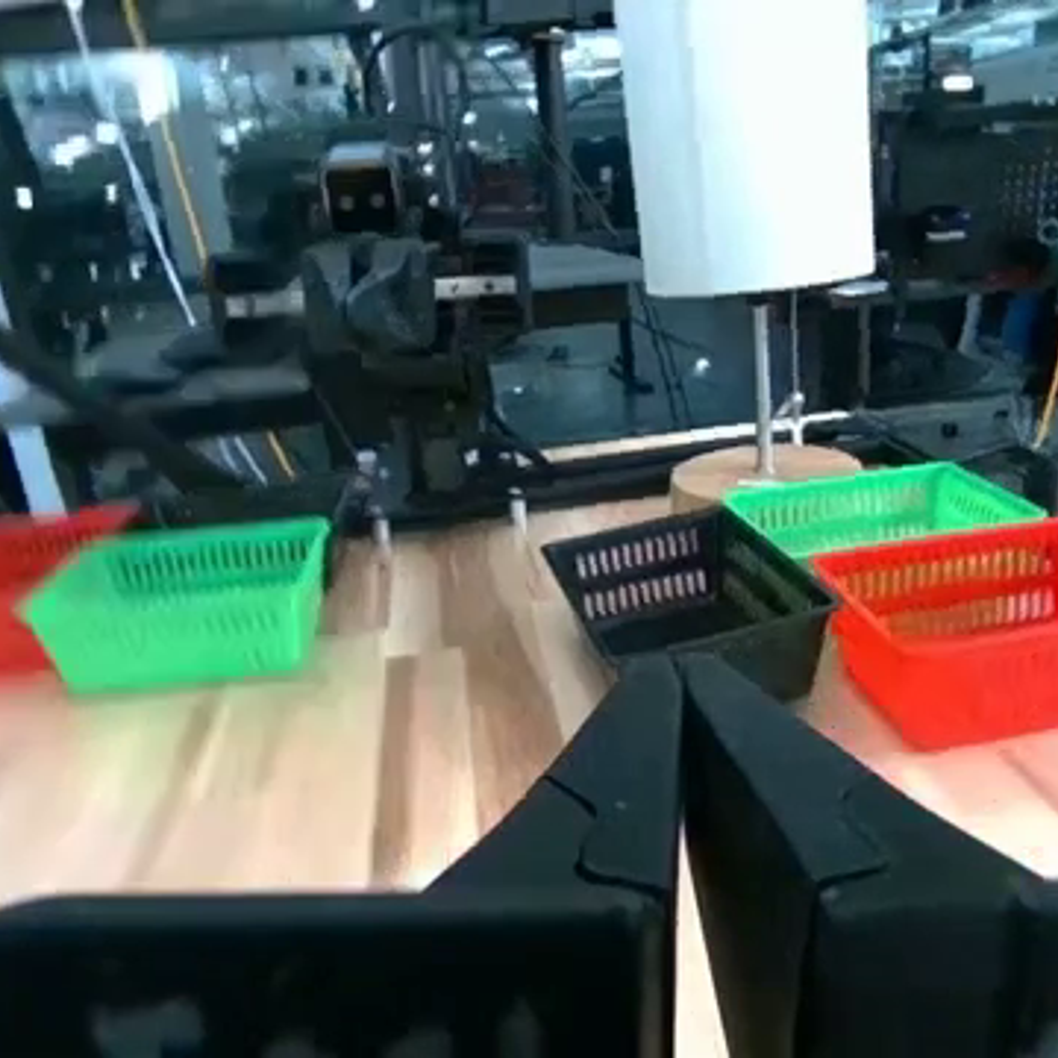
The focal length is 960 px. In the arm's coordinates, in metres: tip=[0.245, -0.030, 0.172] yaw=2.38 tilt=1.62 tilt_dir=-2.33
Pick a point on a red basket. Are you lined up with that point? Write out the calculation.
Red basket: pixel (1027, 636)
Spot straight below the gripper: below the image
Gap right in the image ≈ 0.152 m
Gap up in the image ≈ 0.252 m
Image right, in the arm's axes = (cos(yaw), sin(yaw)) = (cos(2.38), sin(2.38)) = (-0.724, 0.690)
Image up, in the arm's axes = (-sin(yaw), cos(yaw)) = (-0.690, -0.724)
Move = gap right × image right + gap up × image up = 0.152 × (-0.724, 0.690) + 0.252 × (-0.690, -0.724) = (-0.284, -0.078) m
Goal = tip + move = (0.245, -0.030) + (-0.284, -0.078) = (-0.039, -0.108) m
Distance to move = √((-0.284)² + (-0.078)²) = 0.295 m
Lined up (within 0.02 m)? 0.295 ≥ 0.02, so no
